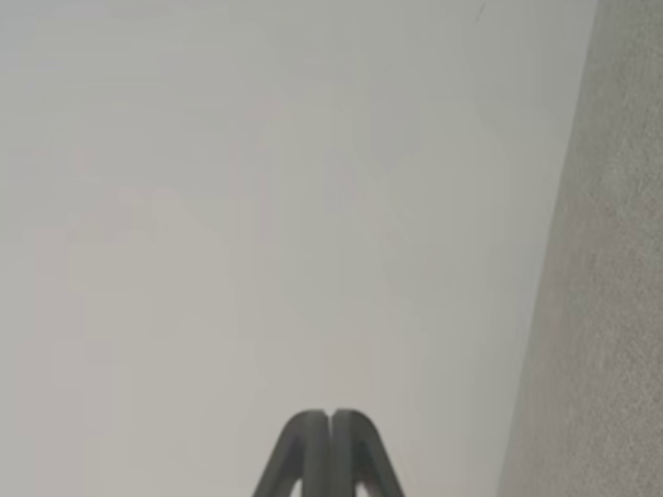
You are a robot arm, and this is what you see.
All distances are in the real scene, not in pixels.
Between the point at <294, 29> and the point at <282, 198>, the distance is 10.9 cm.
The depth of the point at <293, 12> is 50.5 cm.
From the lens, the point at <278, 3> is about 50.3 cm away.
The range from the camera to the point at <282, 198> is 53.1 cm.
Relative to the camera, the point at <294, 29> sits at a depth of 50.7 cm.
